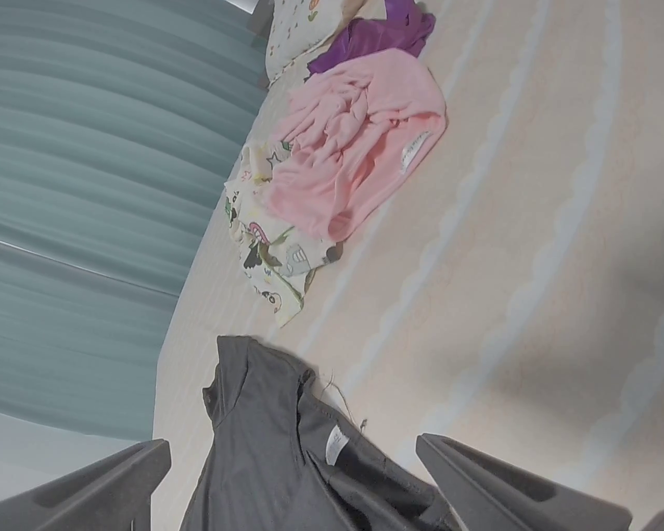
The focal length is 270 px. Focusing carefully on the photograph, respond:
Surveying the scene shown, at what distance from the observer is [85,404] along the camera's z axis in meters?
1.402

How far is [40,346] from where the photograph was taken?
1132 mm

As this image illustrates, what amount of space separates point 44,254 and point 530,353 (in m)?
1.967

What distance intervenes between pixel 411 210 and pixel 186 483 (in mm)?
652

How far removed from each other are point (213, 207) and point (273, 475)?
1.518 m

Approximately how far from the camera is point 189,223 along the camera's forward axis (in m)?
1.445

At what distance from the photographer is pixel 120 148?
112.6cm

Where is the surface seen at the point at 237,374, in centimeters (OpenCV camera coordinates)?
(-13.7, 15.9, 35.9)

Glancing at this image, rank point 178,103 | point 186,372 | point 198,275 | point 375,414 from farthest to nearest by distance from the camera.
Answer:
point 178,103 → point 198,275 → point 186,372 → point 375,414

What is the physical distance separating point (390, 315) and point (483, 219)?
98 millimetres

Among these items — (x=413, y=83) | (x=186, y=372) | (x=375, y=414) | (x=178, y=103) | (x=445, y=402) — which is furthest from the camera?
(x=178, y=103)

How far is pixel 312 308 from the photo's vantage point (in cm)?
29.3

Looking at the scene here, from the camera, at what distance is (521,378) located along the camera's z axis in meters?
0.124

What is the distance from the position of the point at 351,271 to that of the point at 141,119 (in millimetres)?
1537

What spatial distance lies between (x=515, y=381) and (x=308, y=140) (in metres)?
0.326

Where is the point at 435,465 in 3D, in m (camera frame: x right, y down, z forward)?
(0.037, 0.063, 0.073)

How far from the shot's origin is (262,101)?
142.6 centimetres

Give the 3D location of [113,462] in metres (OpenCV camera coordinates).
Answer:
(-0.059, 0.053, 0.046)

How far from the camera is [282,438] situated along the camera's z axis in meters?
0.237

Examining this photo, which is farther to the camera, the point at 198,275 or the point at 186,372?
the point at 198,275

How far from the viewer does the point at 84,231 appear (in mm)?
1141

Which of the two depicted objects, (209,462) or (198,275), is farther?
(198,275)
